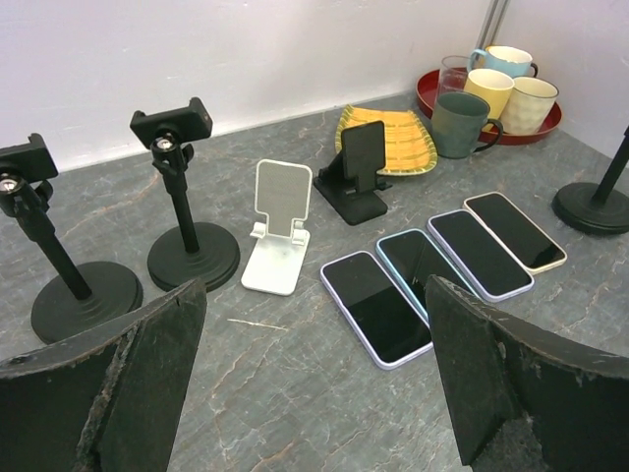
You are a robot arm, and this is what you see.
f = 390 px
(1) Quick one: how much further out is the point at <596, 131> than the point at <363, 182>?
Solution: 237 millimeters
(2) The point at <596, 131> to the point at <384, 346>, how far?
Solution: 689 millimeters
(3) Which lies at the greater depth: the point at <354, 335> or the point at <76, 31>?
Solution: the point at <76, 31>
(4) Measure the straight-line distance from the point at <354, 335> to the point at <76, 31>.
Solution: 547 millimeters
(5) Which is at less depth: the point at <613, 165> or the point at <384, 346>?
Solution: the point at <384, 346>
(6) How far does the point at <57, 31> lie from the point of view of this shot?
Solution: 512 millimeters
